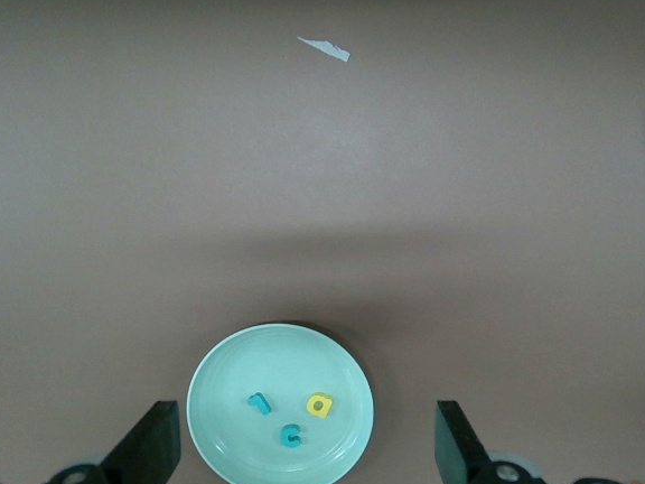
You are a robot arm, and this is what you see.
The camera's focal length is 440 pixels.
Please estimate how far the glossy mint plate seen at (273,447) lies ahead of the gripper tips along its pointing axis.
304 millimeters.
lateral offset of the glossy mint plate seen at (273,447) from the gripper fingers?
60 millimeters left.
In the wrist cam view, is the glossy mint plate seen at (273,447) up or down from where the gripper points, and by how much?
191 millimeters down.
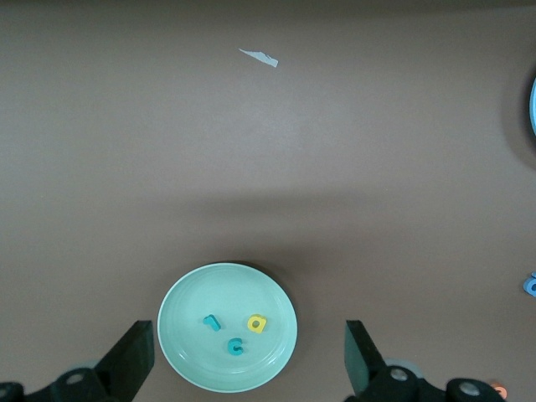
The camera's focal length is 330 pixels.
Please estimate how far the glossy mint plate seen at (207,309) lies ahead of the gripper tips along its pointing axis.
302 millimeters.
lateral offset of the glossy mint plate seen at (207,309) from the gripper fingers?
83 millimeters left.
